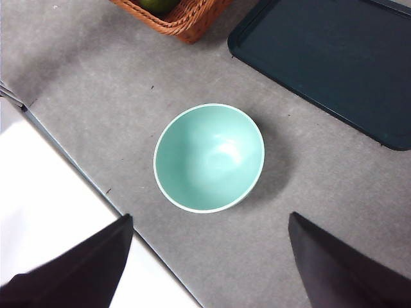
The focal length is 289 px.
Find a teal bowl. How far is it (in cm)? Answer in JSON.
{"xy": [210, 158], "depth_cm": 35.0}
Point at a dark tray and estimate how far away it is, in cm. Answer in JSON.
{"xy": [333, 58], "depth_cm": 35.7}
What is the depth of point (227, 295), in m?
0.301
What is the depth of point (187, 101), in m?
0.394
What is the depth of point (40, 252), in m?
0.374
